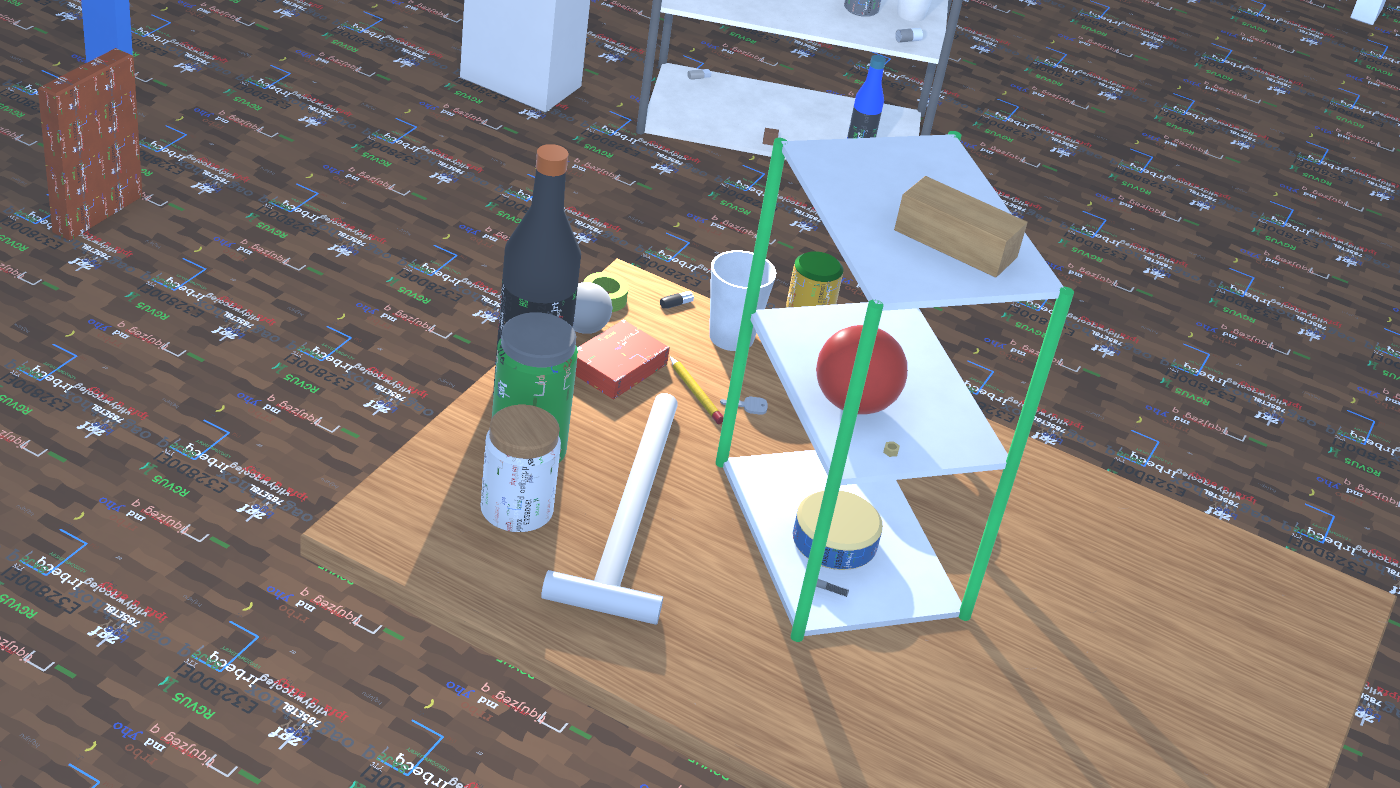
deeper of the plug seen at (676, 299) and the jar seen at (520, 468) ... the plug
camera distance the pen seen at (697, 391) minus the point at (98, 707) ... -0.57 m
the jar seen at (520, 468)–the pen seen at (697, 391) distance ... 0.31 m
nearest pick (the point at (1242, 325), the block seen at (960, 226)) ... the block seen at (960, 226)
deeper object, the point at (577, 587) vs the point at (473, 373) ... the point at (473, 373)
